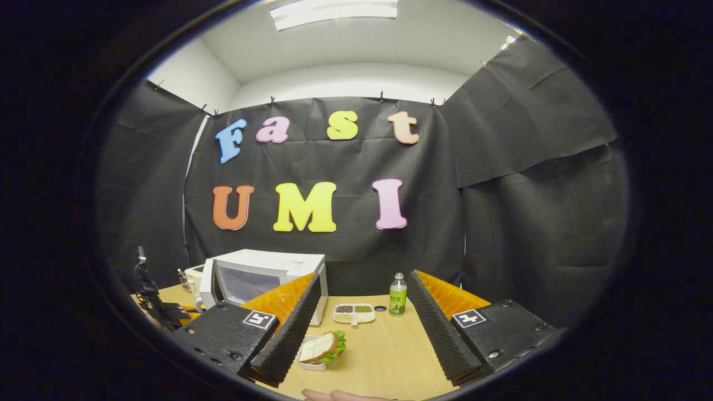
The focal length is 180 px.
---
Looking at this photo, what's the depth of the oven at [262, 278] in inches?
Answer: The depth is 26.9 inches.
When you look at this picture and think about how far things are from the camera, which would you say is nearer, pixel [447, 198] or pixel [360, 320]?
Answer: Going with pixel [360, 320].
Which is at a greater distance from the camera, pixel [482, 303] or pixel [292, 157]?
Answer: Farther: pixel [292, 157]
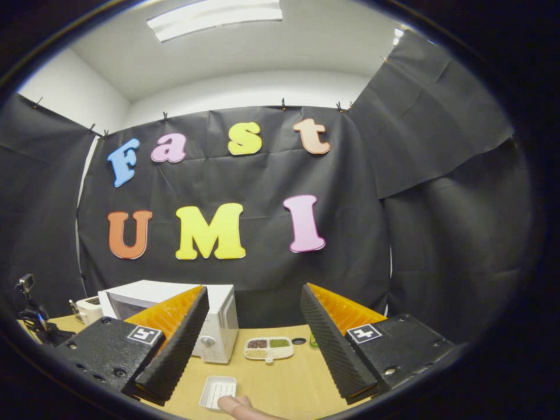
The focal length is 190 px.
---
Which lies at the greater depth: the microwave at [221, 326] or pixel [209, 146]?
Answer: I think pixel [209, 146].
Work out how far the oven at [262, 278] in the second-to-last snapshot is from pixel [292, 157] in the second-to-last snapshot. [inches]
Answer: About 30.3 inches, straight-line.
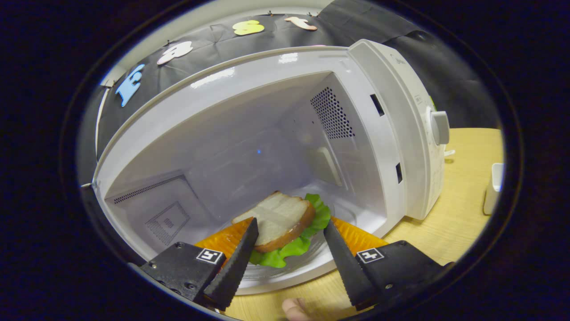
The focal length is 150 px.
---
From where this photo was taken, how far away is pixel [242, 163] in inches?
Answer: I'd say 12.0 inches.
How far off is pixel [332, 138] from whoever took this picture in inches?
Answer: 5.9 inches.
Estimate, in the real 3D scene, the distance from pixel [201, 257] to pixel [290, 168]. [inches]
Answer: Close to 11.3 inches.
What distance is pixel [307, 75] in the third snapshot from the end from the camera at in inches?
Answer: The depth is 56.5 inches.
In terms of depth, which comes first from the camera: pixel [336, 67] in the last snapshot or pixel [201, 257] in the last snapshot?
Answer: Should be pixel [201, 257] in the last snapshot.
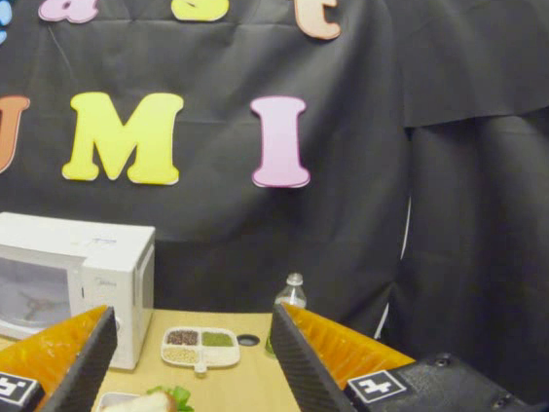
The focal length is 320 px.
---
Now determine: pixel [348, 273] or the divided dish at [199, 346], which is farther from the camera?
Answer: Pixel [348, 273].
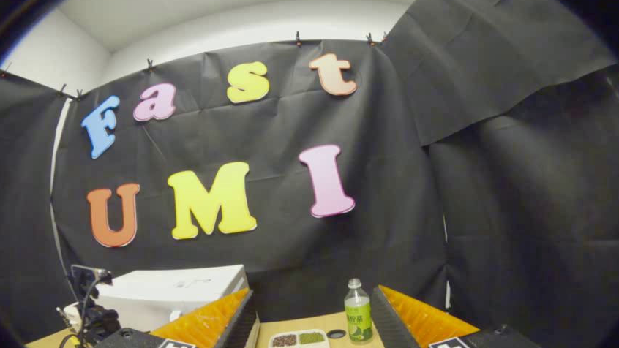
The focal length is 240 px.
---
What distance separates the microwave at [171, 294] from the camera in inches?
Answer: It's 15.5 inches away.
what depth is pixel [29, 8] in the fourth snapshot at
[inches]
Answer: Depth: 22.8 inches.
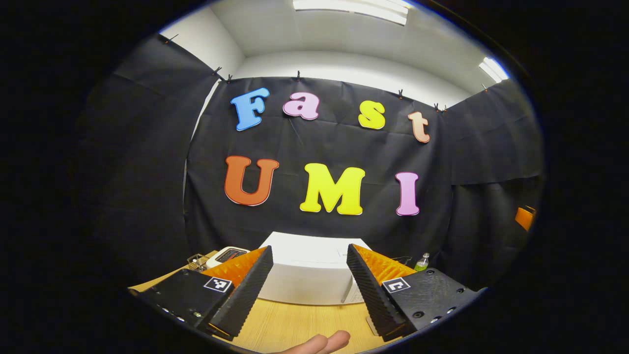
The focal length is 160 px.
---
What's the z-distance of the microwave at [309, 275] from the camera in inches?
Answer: Maybe 13.4 inches.
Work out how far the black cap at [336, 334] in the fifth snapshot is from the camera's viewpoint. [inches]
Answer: The camera is 20.2 inches from the black cap at [336, 334] in the fifth snapshot.
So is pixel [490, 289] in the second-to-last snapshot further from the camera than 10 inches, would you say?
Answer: Yes.
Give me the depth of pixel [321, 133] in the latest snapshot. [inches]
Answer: Roughly 33.6 inches.
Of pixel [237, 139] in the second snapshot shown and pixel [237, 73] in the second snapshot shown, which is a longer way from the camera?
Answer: Pixel [237, 73] in the second snapshot shown, by depth.
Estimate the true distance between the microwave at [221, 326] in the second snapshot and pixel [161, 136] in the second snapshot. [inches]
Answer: About 46.7 inches.
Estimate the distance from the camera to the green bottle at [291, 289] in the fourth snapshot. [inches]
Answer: Close to 22.8 inches.
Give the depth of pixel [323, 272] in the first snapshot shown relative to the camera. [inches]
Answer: The depth is 28.6 inches.
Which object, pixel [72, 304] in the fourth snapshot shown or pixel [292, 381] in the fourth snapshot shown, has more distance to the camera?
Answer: Pixel [72, 304] in the fourth snapshot shown is the more distant one.
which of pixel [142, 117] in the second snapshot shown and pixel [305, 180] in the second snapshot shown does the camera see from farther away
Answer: Pixel [142, 117] in the second snapshot shown is further.
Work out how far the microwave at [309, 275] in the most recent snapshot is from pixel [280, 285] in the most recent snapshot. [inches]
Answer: Around 3.7 inches, point to point.
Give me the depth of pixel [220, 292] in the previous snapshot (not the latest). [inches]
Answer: Around 16.5 inches.
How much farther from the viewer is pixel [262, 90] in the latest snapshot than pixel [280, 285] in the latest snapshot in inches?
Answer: That's about 19.7 inches.
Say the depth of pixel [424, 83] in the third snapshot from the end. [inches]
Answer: I'd estimate 32.1 inches.
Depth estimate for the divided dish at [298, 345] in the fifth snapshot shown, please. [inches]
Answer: Approximately 18.2 inches.
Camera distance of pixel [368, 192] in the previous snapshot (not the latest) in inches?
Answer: Its depth is about 34.5 inches.
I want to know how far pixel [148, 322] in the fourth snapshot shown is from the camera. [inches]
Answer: About 25.9 inches from the camera.
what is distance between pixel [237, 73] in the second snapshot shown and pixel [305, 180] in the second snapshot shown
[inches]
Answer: About 77.6 inches.
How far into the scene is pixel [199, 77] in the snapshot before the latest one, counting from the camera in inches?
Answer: Its depth is about 37.6 inches.
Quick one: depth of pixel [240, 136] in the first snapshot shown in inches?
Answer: Its depth is about 35.8 inches.
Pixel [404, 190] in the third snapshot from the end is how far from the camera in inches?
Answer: Looks like 36.9 inches.
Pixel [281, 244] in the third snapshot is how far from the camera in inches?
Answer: Estimated at 4.6 inches.
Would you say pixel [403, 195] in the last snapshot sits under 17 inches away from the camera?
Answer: No.
